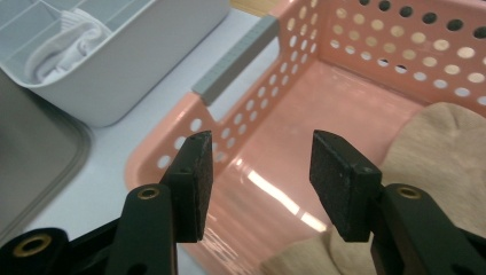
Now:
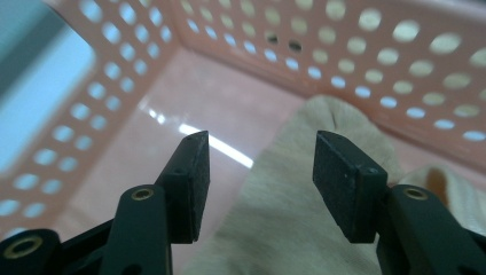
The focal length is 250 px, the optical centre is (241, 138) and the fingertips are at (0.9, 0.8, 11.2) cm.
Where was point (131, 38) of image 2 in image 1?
[298, 47]
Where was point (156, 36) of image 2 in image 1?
[309, 48]
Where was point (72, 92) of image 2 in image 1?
[263, 78]
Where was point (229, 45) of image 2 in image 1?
[357, 57]
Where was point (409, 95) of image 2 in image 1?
out of view
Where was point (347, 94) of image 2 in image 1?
[467, 102]
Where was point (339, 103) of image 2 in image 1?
[462, 109]
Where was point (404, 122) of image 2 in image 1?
out of view
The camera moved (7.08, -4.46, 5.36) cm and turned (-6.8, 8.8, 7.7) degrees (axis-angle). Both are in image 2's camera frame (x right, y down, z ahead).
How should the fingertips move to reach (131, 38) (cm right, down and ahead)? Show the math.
Same point in image 1: (298, 47)
Lens distortion: small
With the camera's turn undone = (298, 47) rotated by (6.8, -8.8, -7.7) degrees = (246, 9)
Shift in x = 246 - 131 = 115 px
Pixels from centre = 246 - 241 = 5 px
Depth = (focal length · move right - pixels from centre · move ahead) / shift = (250 · 7.08 - 5 · 5.36) / 115 = (1770 - 26.8) / 115 = 1743.2 / 115 = 15.2 cm
Right of the camera = (x - centre x) · depth / focal length = (131 - 241) · 15.2 / 250 = -6.7 cm
Down from the camera = (y - centre y) · depth / focal length = (38 - 138) · 15.2 / 250 = -6.1 cm
Offset = (right, down, depth) - fingertips = (-6.7, -6.1, 15.2) - (0.9, 0.8, 11.2) = (-7.6, -6.9, 4.0) cm
If I closed now, would that point be between the fingertips? no
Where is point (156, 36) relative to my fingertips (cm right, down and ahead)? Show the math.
Same point in image 1: (309, 48)
Lens distortion: small
With the camera's turn undone = (309, 48) rotated by (6.8, -8.8, -7.7) degrees = (257, 10)
Shift in x = 257 - 156 = 101 px
Pixels from centre = 257 - 241 = 16 px
Depth = (focal length · move right - pixels from centre · move ahead) / shift = (250 · 7.08 - 16 · 5.36) / 101 = (1770 - 85.76) / 101 = 1684.24 / 101 = 16.7 cm
Right of the camera = (x - centre x) · depth / focal length = (156 - 241) · 16.7 / 250 = -5.7 cm
Down from the camera = (y - centre y) · depth / focal length = (36 - 138) · 16.7 / 250 = -6.8 cm
Offset = (right, down, depth) - fingertips = (-5.7, -6.8, 16.7) - (0.9, 0.8, 11.2) = (-6.6, -7.6, 5.5) cm
If I closed now, would that point be between the fingertips? no
